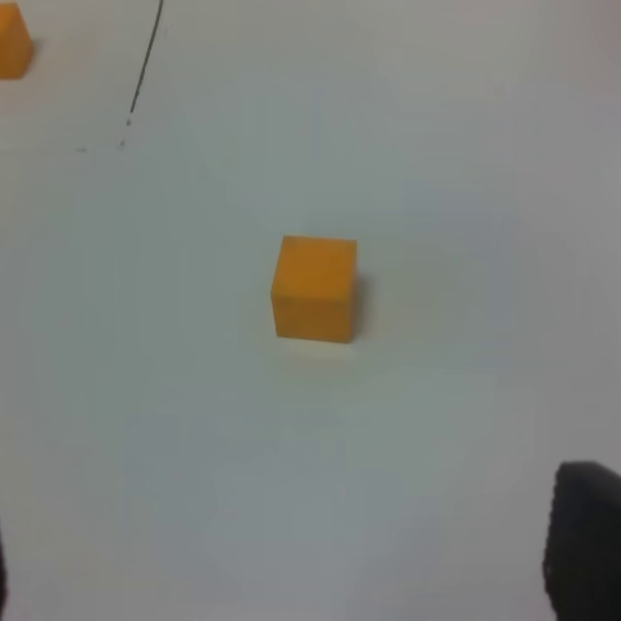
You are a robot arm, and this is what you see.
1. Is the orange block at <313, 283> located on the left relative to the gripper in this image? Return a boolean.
False
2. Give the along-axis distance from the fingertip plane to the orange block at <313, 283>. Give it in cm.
27.0 cm
